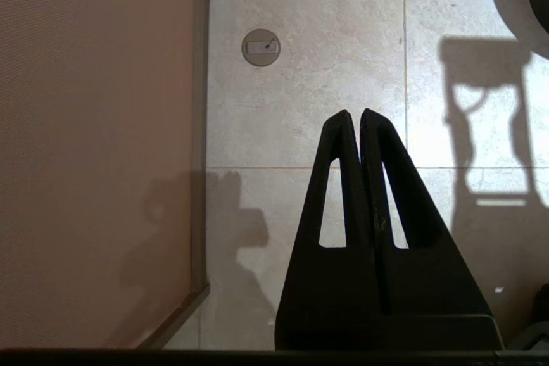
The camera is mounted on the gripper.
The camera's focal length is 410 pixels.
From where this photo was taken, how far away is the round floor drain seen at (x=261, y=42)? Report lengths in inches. 24.8 inches
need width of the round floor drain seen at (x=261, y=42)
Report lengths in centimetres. 5.8 centimetres
